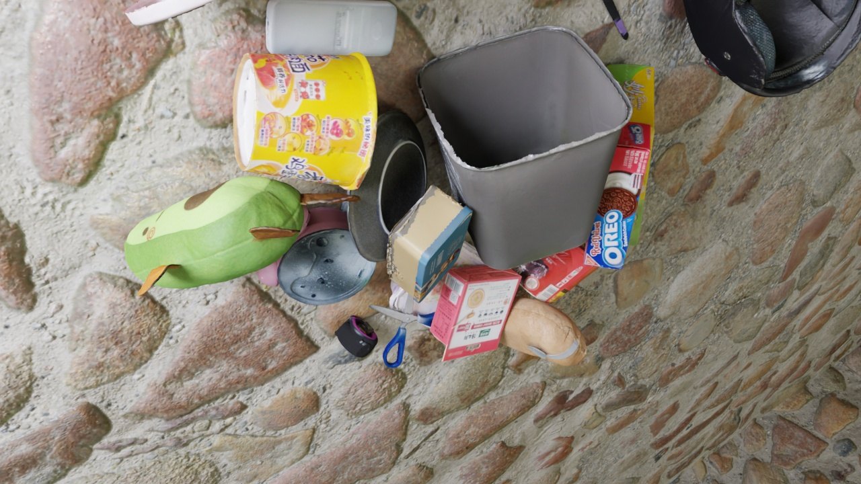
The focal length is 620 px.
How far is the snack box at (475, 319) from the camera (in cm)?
88.4
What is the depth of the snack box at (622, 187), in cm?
79.8
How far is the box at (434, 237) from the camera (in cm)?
72.4
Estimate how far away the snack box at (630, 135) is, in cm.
87.8
